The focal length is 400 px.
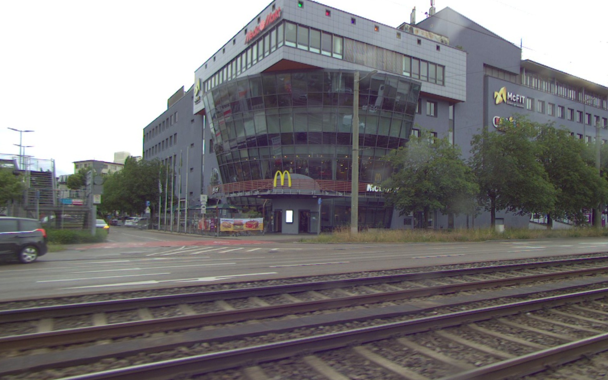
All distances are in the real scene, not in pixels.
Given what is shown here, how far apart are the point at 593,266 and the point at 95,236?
25.2 meters

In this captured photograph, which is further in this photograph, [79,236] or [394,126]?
[394,126]

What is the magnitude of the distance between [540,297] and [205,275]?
6.76 metres

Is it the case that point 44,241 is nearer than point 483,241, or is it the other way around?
point 44,241

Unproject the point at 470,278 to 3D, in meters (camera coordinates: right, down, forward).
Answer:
(3.89, 1.99, 9.22)

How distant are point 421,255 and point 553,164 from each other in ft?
100

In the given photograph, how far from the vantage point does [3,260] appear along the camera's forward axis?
45.7 feet

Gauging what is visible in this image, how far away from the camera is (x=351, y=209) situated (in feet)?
90.3

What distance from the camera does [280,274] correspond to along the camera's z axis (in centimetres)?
851

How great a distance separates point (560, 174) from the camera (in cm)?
3663

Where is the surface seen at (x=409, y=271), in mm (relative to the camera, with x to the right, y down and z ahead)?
(2456, 1830, 9206)

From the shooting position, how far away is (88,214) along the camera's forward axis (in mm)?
27228

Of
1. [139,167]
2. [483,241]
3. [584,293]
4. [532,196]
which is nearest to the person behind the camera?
[584,293]

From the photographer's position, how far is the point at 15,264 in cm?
1259

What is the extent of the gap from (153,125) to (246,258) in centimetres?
7288

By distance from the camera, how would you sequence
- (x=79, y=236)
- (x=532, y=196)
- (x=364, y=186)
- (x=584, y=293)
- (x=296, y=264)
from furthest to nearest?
(x=364, y=186), (x=532, y=196), (x=79, y=236), (x=296, y=264), (x=584, y=293)

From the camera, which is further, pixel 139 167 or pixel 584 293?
pixel 139 167

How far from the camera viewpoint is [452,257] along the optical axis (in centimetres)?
1309

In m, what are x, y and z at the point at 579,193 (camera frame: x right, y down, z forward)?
(24.92, 0.29, 35.83)

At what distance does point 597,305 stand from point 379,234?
19691 mm

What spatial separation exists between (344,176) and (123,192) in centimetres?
2934

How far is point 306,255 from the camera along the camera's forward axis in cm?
1471

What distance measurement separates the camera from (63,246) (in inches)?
802
